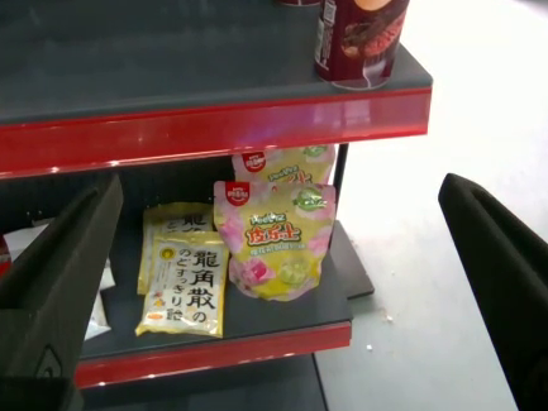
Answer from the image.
Between the spot at pixel (x=22, y=13) and the snack bags at (x=274, y=239), the object deeper in the scene is the snack bags at (x=274, y=239).
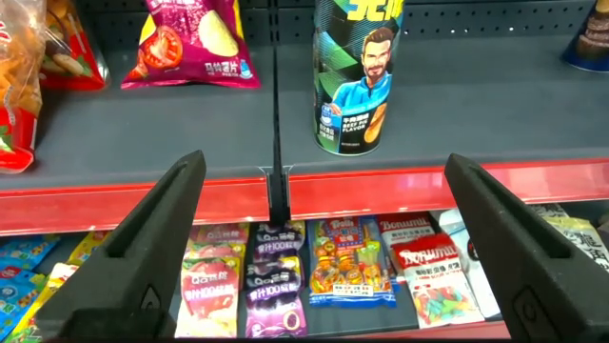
Between the red shelf lip at (x=381, y=191) and the green can at (x=357, y=76), the object deeper in the scene is the red shelf lip.
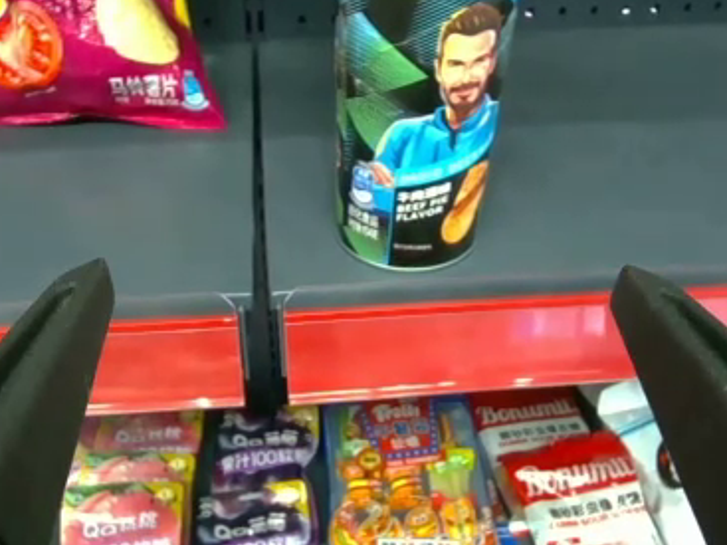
Between the spot at pixel (x=541, y=242) and the green can at (x=428, y=108), the object deeper in the scene is the spot at pixel (x=541, y=242).
